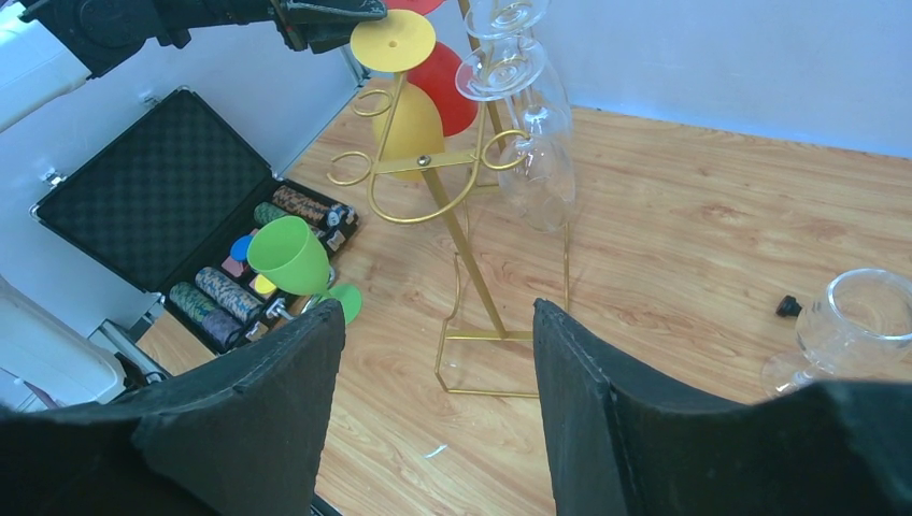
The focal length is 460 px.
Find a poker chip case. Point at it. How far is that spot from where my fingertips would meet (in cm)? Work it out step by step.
Where the fingertips would meet: pixel (432, 311), depth ≈ 14.9 cm
Poker chip case: pixel (156, 206), depth ≈ 75.1 cm
Ahead = object depth − fingertip depth = 75.1 − 14.9 = 60.2 cm
Right of the fingertips ≈ -47.8 cm
Down from the fingertips ≈ -9.8 cm
Distance = √(ahead² + right² + down²) = √(60.2² + (-47.8)² + (-9.8)²) = 77.5 cm
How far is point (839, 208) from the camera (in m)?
0.565
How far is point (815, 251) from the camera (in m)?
0.544
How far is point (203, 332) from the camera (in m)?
0.691
